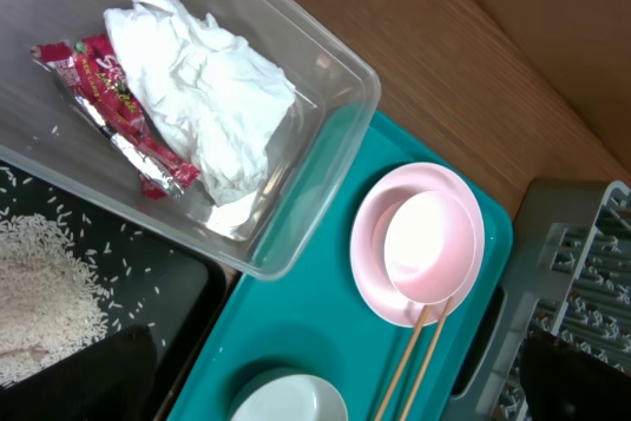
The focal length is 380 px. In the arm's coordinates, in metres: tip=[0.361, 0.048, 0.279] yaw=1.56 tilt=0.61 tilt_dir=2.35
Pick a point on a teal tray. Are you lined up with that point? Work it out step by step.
Teal tray: pixel (297, 322)
Going straight down, the gripper lands at: (215, 246)
Offset right in the picture ≈ 0.095 m
Offset up in the picture ≈ -0.095 m
Picture right, in the arm's axes = (cos(yaw), sin(yaw)) = (cos(1.56), sin(1.56)) = (0.011, 1.000)
Picture up, in the arm's axes = (-sin(yaw), cos(yaw)) = (-1.000, 0.011)
Move = offset right · picture right + offset up · picture up = 0.095 · (0.011, 1.000) + (-0.095) · (-1.000, 0.011) = (0.096, 0.094) m
Goal = tip + move = (0.361, 0.048) + (0.096, 0.094) = (0.457, 0.142) m
Length of the move = √(0.096² + 0.094²) = 0.134 m
Lined up (within 0.02 m)? 0.134 ≥ 0.02, so no
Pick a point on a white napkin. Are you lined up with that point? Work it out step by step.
White napkin: pixel (214, 92)
Going straight down, the gripper lands at: (215, 246)
Offset right in the picture ≈ 0.007 m
Offset up in the picture ≈ 0.122 m
Picture right, in the arm's axes = (cos(yaw), sin(yaw)) = (cos(1.56), sin(1.56)) = (0.011, 1.000)
Picture up, in the arm's axes = (-sin(yaw), cos(yaw)) = (-1.000, 0.011)
Move = offset right · picture right + offset up · picture up = 0.007 · (0.011, 1.000) + 0.122 · (-1.000, 0.011) = (-0.122, 0.008) m
Goal = tip + move = (0.361, 0.048) + (-0.122, 0.008) = (0.239, 0.056) m
Length of the move = √((-0.122)² + 0.008²) = 0.122 m
Lined up (within 0.02 m)? 0.122 ≥ 0.02, so no
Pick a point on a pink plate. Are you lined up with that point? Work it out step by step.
Pink plate: pixel (418, 178)
Going straight down, the gripper lands at: (215, 246)
Offset right in the picture ≈ 0.230 m
Offset up in the picture ≈ 0.056 m
Picture right, in the arm's axes = (cos(yaw), sin(yaw)) = (cos(1.56), sin(1.56)) = (0.011, 1.000)
Picture up, in the arm's axes = (-sin(yaw), cos(yaw)) = (-1.000, 0.011)
Move = offset right · picture right + offset up · picture up = 0.230 · (0.011, 1.000) + 0.056 · (-1.000, 0.011) = (-0.053, 0.231) m
Goal = tip + move = (0.361, 0.048) + (-0.053, 0.231) = (0.308, 0.279) m
Length of the move = √((-0.053)² + 0.231²) = 0.237 m
Lined up (within 0.02 m)? 0.237 ≥ 0.02, so no
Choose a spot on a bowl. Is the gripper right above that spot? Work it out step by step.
Bowl: pixel (289, 395)
Going straight down, the gripper lands at: (215, 246)
Offset right in the picture ≈ 0.083 m
Offset up in the picture ≈ -0.166 m
Picture right, in the arm's axes = (cos(yaw), sin(yaw)) = (cos(1.56), sin(1.56)) = (0.011, 1.000)
Picture up, in the arm's axes = (-sin(yaw), cos(yaw)) = (-1.000, 0.011)
Move = offset right · picture right + offset up · picture up = 0.083 · (0.011, 1.000) + (-0.166) · (-1.000, 0.011) = (0.167, 0.081) m
Goal = tip + move = (0.361, 0.048) + (0.167, 0.081) = (0.528, 0.129) m
Length of the move = √(0.167² + 0.081²) = 0.186 m
Lined up (within 0.02 m)? 0.186 ≥ 0.02, so no
